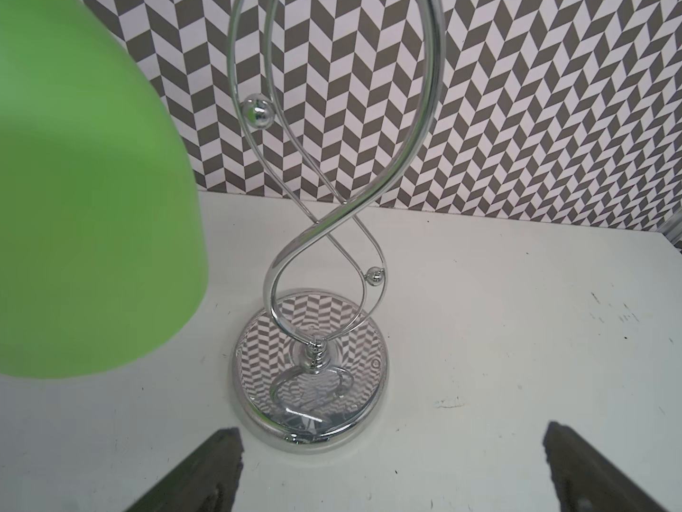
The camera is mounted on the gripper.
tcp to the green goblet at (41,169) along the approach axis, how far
about 1.1 centimetres
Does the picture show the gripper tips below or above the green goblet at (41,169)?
below
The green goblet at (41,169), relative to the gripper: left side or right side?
left
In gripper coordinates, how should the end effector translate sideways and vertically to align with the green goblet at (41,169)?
7.6 centimetres to the left and 7.0 centimetres up
